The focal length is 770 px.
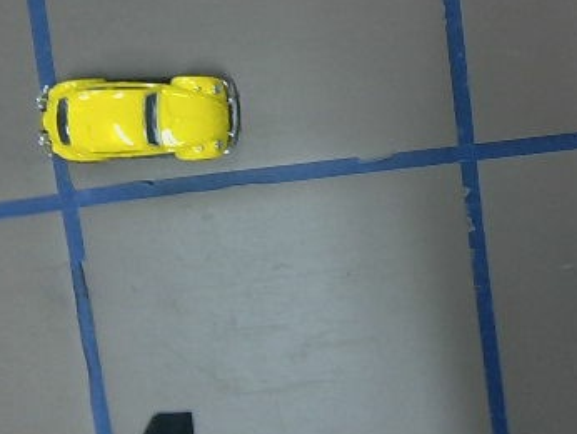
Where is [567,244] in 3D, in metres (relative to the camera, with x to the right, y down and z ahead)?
(0.166, 0.017, 0.450)

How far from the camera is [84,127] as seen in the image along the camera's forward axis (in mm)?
435

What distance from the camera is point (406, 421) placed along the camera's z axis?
0.480 metres

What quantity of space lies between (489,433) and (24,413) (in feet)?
0.940

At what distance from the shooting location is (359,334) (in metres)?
0.474

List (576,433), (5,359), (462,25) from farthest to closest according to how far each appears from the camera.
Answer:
1. (5,359)
2. (576,433)
3. (462,25)

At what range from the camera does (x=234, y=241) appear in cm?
47.4

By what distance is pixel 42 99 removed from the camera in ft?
1.517

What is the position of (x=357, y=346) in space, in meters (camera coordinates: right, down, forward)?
(0.042, 0.078, 0.475)

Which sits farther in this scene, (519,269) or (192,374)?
(192,374)

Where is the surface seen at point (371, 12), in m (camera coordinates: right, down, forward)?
(0.048, -0.119, 0.441)

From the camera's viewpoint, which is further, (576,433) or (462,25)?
(576,433)

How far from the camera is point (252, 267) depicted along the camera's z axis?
475 millimetres

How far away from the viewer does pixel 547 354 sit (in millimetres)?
462

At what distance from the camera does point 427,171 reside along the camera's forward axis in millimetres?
453

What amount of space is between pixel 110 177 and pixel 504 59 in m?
0.244

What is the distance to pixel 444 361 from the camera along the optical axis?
0.471 metres

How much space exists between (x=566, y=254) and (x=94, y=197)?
285 millimetres

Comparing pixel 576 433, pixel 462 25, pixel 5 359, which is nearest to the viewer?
pixel 462 25

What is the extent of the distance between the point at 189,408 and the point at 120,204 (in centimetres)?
13.2

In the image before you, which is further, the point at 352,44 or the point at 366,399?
the point at 366,399

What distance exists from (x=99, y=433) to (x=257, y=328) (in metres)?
0.120

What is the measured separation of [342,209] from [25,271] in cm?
19.6
